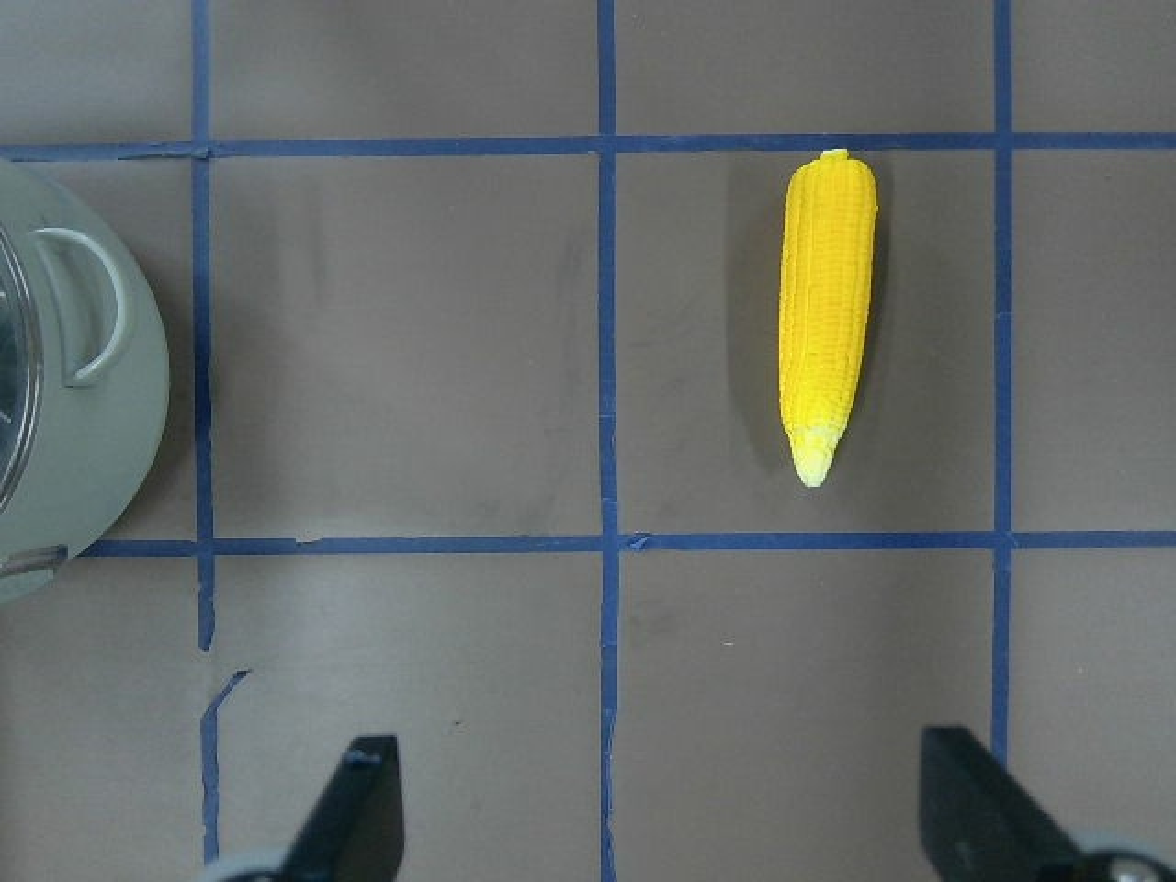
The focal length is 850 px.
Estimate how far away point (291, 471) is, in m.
0.515
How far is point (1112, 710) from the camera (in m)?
0.522
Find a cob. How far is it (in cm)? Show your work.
Pixel: (831, 206)
Edges: (807, 486), (836, 149)
Apparent size = sqrt((836 - 807)^2 + (486 - 149)^2) = 338 px
Real size ≈ 18.8 cm
Depth = focal length * real size / apparent size = 850 * 18.8 / 338 = 47.3 cm
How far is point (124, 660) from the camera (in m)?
0.520
